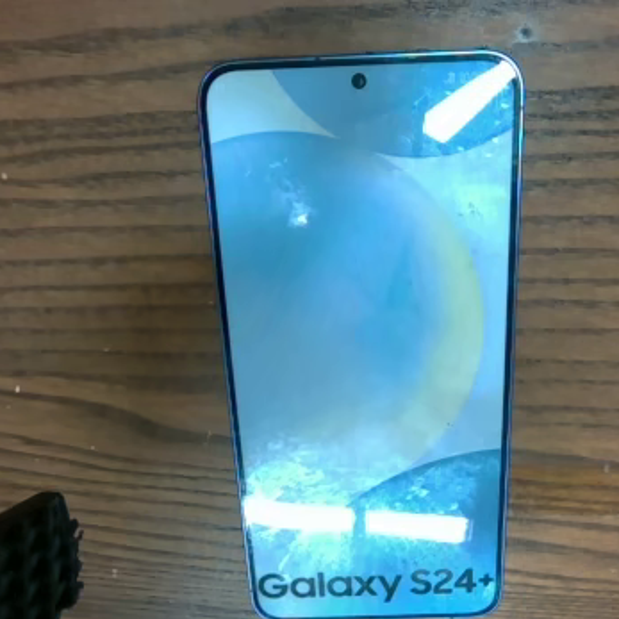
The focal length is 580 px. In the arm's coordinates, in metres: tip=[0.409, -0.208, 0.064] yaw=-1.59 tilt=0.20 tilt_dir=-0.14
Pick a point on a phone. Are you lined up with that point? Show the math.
Phone: pixel (364, 143)
Spot straight below the gripper: (347, 392)
Error right in the picture: about 0.004 m
Error up in the picture: about 0.062 m
Picture right, in the arm's axes = (cos(yaw), sin(yaw)) = (cos(-1.59), sin(-1.59)) = (-0.019, -1.000)
Picture up, in the arm's axes = (-sin(yaw), cos(yaw)) = (1.000, -0.019)
Move = error right * picture right + error up * picture up = 0.004 * (-0.019, -1.000) + 0.062 * (1.000, -0.019) = (0.062, -0.005) m
Target = tip + move = (0.409, -0.208) + (0.062, -0.005) = (0.471, -0.213) m
Length of the move = sqrt(0.062^2 + (-0.005)^2) = 0.062 m
Lined up (within 0.02 m)? 0.062 >= 0.02, so no
